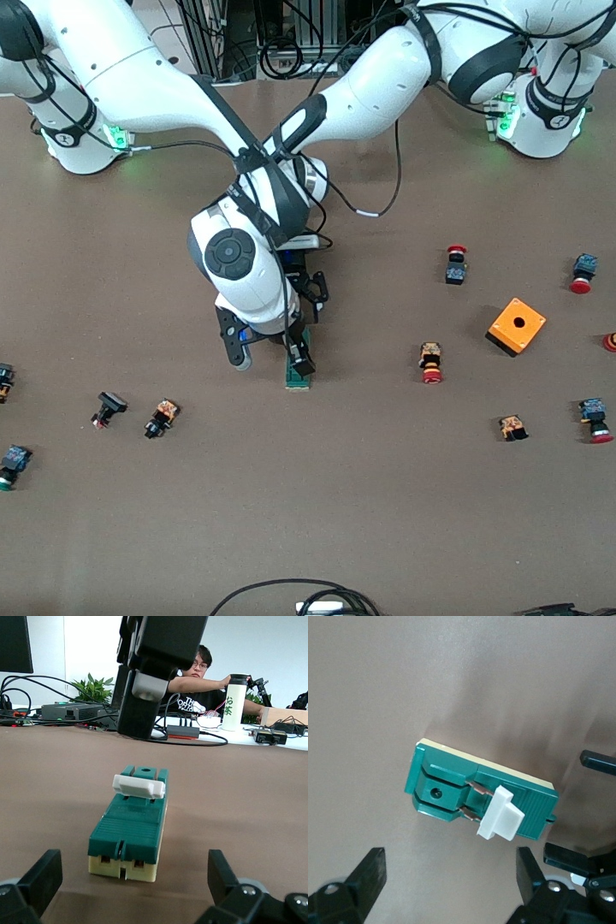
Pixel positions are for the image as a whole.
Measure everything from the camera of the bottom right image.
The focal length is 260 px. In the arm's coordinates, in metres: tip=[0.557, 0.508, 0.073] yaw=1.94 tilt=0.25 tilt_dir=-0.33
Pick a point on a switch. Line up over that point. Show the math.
Switch: at (452, 783)
Where the gripper would land: (463, 820)
Offset right in the image ≈ -0.005 m
Offset up in the image ≈ 0.037 m
Image right, in the arm's axes = (cos(yaw), sin(yaw)) = (cos(1.94), sin(1.94)) = (-0.361, 0.933)
Image up, in the arm's axes = (-sin(yaw), cos(yaw)) = (-0.933, -0.361)
Move = offset right * image right + offset up * image up = -0.005 * (-0.361, 0.933) + 0.037 * (-0.933, -0.361) = (-0.033, -0.018) m
Goal = tip + move = (0.557, 0.508) + (-0.033, -0.018) = (0.524, 0.490) m
Length of the move = sqrt((-0.033)^2 + (-0.018)^2) = 0.038 m
Lined up before the move (within 0.02 m)? 0.038 >= 0.02, so no
